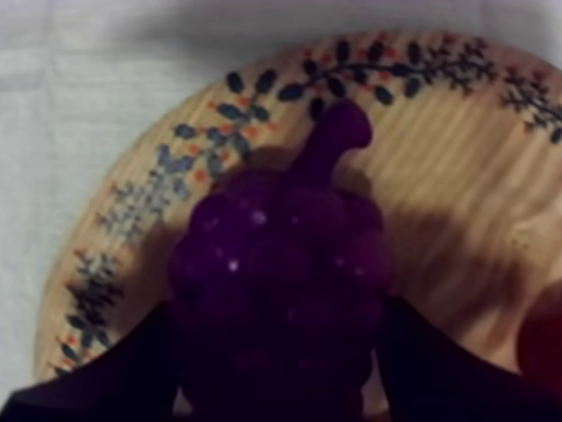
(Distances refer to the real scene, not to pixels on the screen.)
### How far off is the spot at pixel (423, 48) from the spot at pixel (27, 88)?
about 15.3 cm

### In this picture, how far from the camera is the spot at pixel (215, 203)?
about 11.3 cm

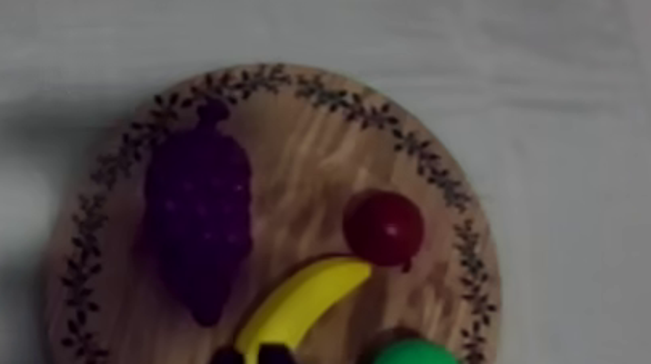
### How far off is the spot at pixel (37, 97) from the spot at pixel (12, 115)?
about 2.1 cm

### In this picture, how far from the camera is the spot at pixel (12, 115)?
about 36.6 cm

